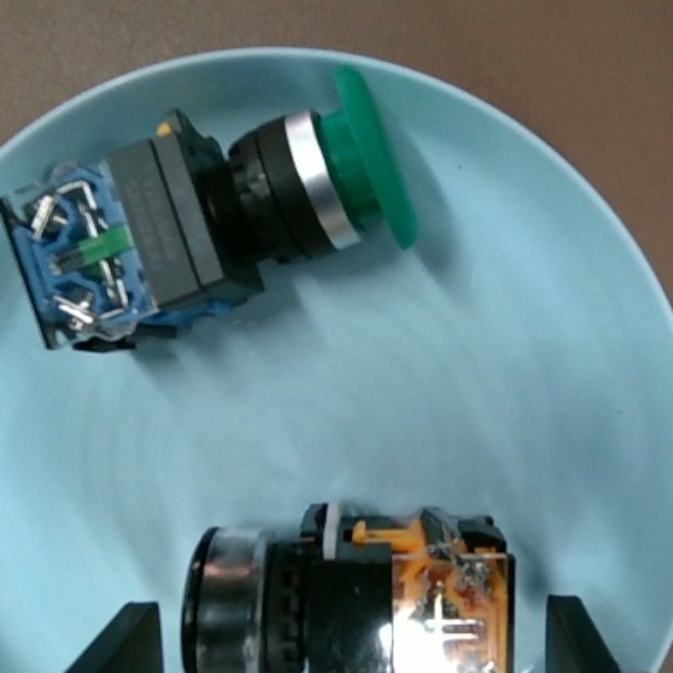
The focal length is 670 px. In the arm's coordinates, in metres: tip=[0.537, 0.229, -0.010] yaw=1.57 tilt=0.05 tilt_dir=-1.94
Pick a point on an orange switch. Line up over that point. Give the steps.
Orange switch: at (351, 616)
Where the gripper would land: (357, 613)
Gap right in the picture ≈ 0.002 m
Gap up in the picture ≈ 0.013 m
Picture right, in the arm's axes = (cos(yaw), sin(yaw)) = (cos(1.57), sin(1.57)) = (0.001, 1.000)
Picture up, in the arm's axes = (-sin(yaw), cos(yaw)) = (-1.000, 0.001)
Move = gap right * picture right + gap up * picture up = 0.002 * (0.001, 1.000) + 0.013 * (-1.000, 0.001) = (-0.013, 0.002) m
New position = tip + move = (0.537, 0.229) + (-0.013, 0.002) = (0.524, 0.231) m
Length of the move = sqrt((-0.013)^2 + 0.002^2) = 0.013 m
Lined up to begin with (within 0.02 m)? 0.013 < 0.02, so yes
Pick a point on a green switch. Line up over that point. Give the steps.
Green switch: at (195, 226)
Where the gripper would land: (357, 613)
Gap right in the picture ≈ -0.026 m
Gap up in the picture ≈ 0.091 m
Picture right, in the arm's axes = (cos(yaw), sin(yaw)) = (cos(1.57), sin(1.57)) = (0.001, 1.000)
Picture up, in the arm's axes = (-sin(yaw), cos(yaw)) = (-1.000, 0.001)
Move = gap right * picture right + gap up * picture up = -0.026 * (0.001, 1.000) + 0.091 * (-1.000, 0.001) = (-0.091, -0.026) m
New position = tip + move = (0.537, 0.229) + (-0.091, -0.026) = (0.446, 0.203) m
Length of the move = sqrt((-0.091)^2 + (-0.026)^2) = 0.095 m
Lined up to begin with (within 0.02 m)? 0.095 >= 0.02, so no
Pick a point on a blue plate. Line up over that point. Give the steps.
Blue plate: at (601, 252)
Where the gripper would land: (357, 613)
Gap right in the picture ≈ 0.056 m
Gap up in the picture ≈ 0.086 m
Picture right, in the arm's axes = (cos(yaw), sin(yaw)) = (cos(1.57), sin(1.57)) = (0.001, 1.000)
Picture up, in the arm's axes = (-sin(yaw), cos(yaw)) = (-1.000, 0.001)
Move = gap right * picture right + gap up * picture up = 0.056 * (0.001, 1.000) + 0.086 * (-1.000, 0.001) = (-0.086, 0.056) m
New position = tip + move = (0.537, 0.229) + (-0.086, 0.056) = (0.451, 0.285) m
Length of the move = sqrt((-0.086)^2 + 0.056^2) = 0.103 m
Lined up to begin with (within 0.02 m)? 0.103 >= 0.02, so no
